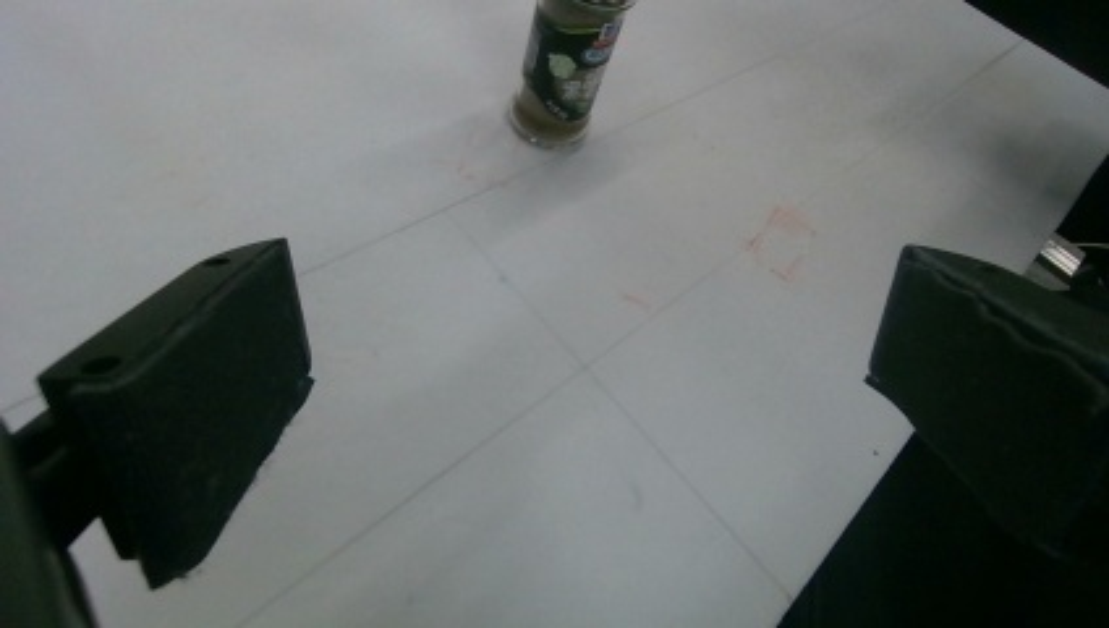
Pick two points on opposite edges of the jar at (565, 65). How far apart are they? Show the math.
Real size ≈ 3.3 cm
Opposite edges: (528, 52), (599, 78)
Apparent size = √((599 - 528)² + (78 - 52)²) = 76 px
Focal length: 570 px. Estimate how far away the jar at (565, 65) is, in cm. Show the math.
Distance = focal length × real size / apparent size = 570 × 3.3 / 76 = 24.8 cm
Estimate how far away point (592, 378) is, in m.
0.22
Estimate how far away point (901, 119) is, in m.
0.38
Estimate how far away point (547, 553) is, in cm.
18.2
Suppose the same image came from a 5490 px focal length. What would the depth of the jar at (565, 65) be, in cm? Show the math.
Distance = focal length × real size / apparent size = 5490 × 3.3 / 76 = 238.4 cm
